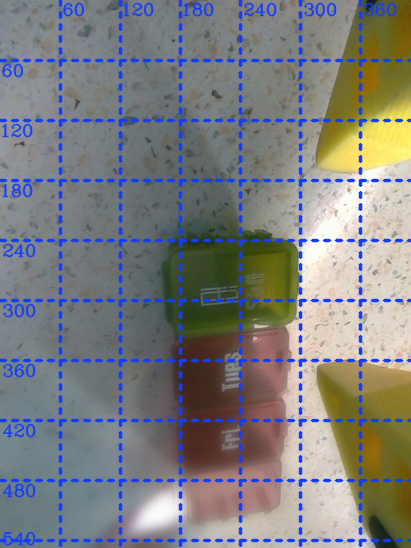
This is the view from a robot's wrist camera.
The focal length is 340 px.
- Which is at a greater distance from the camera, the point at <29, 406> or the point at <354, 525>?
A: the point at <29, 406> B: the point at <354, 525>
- B
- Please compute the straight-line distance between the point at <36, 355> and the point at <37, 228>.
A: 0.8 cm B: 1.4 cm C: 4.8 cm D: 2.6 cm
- C
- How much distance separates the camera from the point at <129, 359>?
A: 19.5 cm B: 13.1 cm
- B
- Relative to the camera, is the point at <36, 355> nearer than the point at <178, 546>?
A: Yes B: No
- A
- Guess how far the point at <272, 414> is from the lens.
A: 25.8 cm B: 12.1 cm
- B
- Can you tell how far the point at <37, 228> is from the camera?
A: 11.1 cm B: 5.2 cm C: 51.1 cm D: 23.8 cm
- A
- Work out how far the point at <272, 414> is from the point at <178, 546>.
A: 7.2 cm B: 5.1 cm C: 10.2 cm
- C
